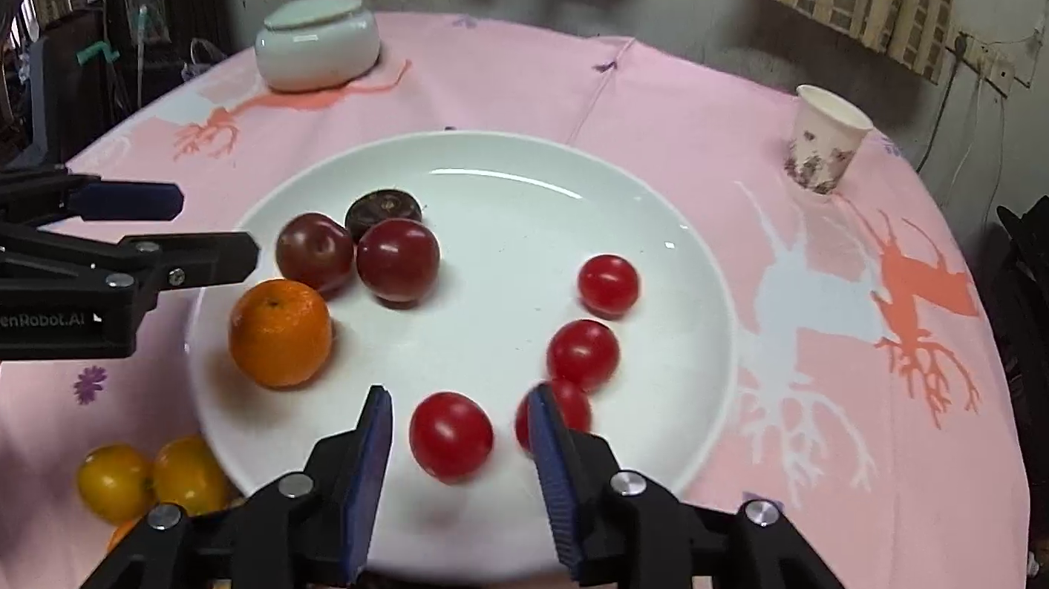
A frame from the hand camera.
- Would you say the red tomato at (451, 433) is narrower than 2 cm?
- no
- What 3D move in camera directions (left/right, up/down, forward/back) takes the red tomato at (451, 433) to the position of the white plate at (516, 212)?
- right by 3.6 cm, then up by 9.4 cm, then forward by 11.7 cm
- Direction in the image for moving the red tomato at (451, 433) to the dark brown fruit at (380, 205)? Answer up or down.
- up
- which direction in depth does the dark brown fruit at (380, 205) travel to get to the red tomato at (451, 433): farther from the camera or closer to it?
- closer
